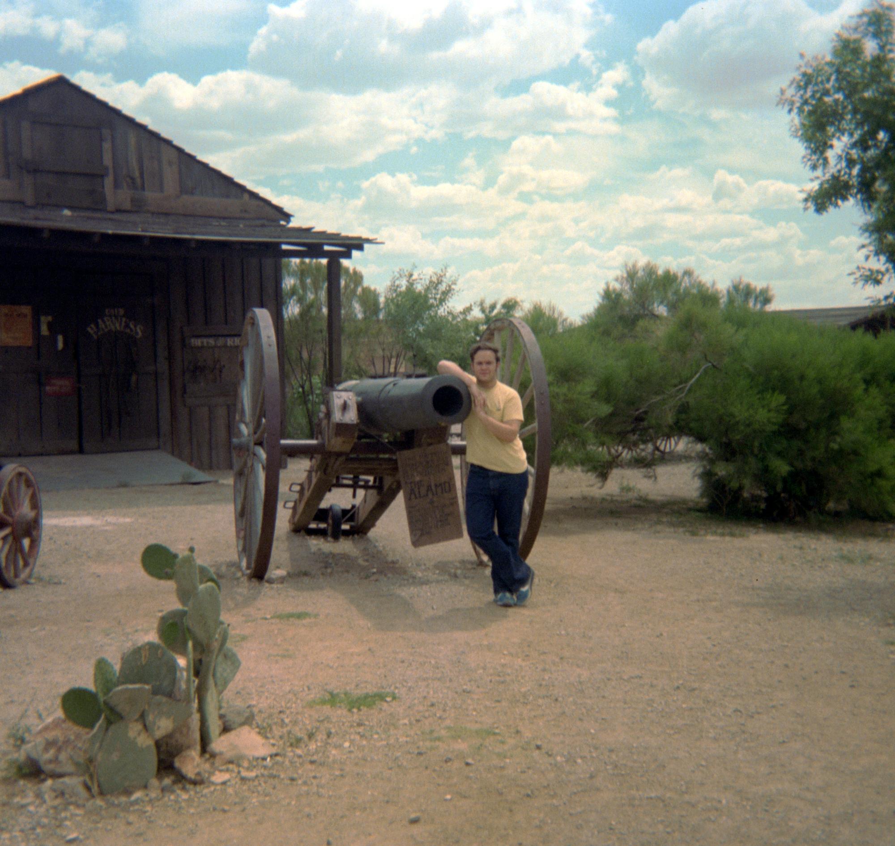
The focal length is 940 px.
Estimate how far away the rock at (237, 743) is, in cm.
326.4
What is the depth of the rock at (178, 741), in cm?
315.8
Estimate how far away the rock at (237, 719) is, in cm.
344.5
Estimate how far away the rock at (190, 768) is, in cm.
309.4
